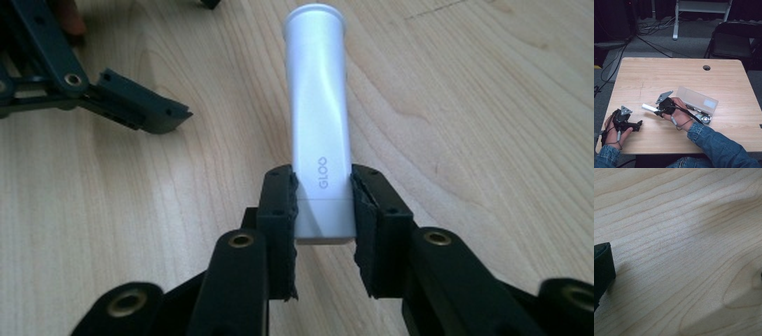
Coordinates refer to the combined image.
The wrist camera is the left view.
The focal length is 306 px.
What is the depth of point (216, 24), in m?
0.192
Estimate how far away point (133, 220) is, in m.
0.140
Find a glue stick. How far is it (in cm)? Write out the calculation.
Position in the image: (318, 111)
Opposite edges: (292, 124), (348, 121)
Span in the image = √((348 − 292)² + (124 − 121)²) = 56 px
Actual span ≈ 1.8 cm
Depth = focal length × actual span / span in the image = 306 × 1.8 / 56 = 9.8 cm
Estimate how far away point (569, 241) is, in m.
0.136
